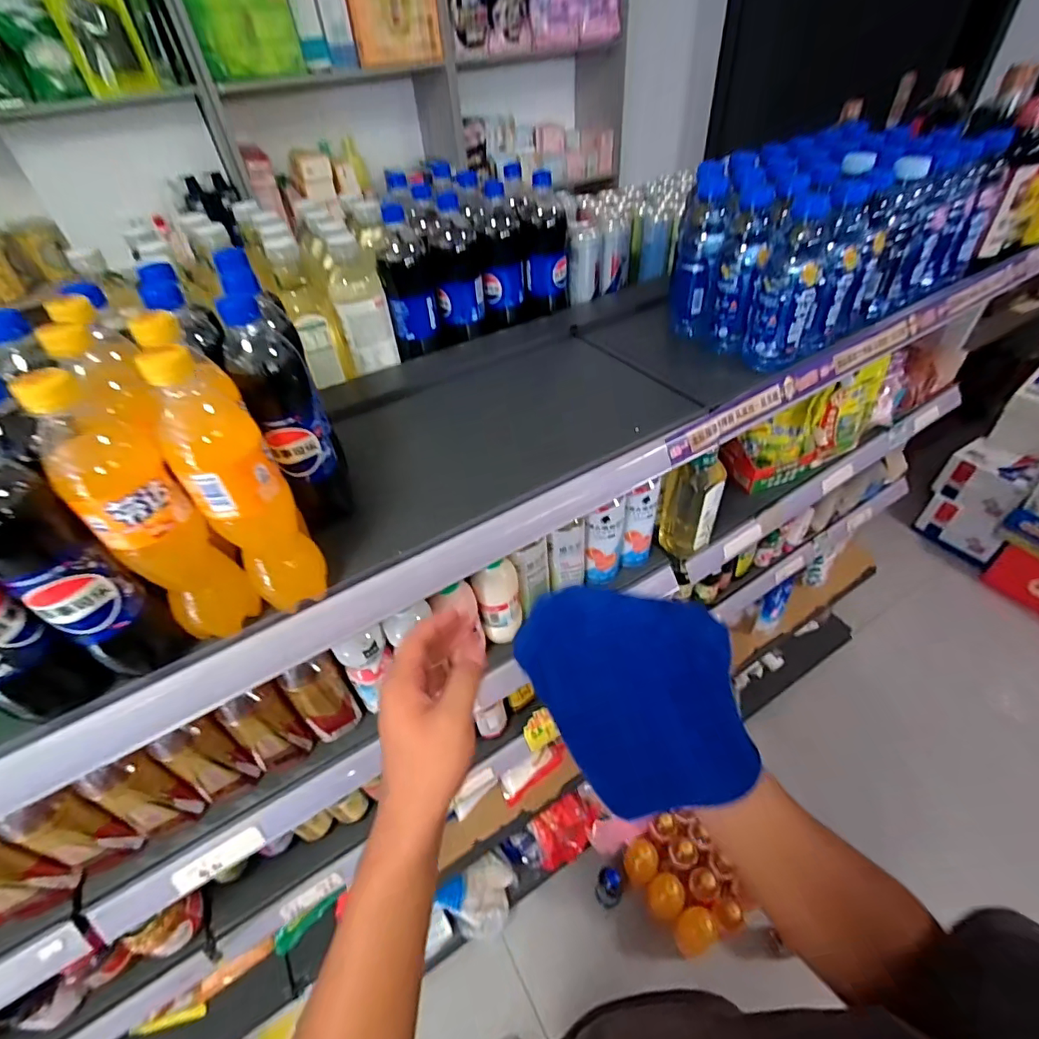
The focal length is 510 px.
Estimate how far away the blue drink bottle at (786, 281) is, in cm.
65.9
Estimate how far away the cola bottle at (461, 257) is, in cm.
78.2
